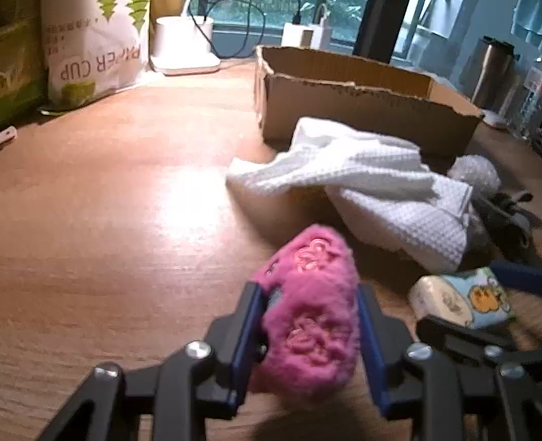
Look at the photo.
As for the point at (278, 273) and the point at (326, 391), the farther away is the point at (278, 273).
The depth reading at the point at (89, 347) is 13.1 centimetres.
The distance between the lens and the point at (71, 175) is 21.7 centimetres.
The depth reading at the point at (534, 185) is 33.5 centimetres.
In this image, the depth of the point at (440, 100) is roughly 36.9 centimetres.
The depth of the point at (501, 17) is 132.5 centimetres.
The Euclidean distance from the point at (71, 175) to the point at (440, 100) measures 44.6 centimetres.
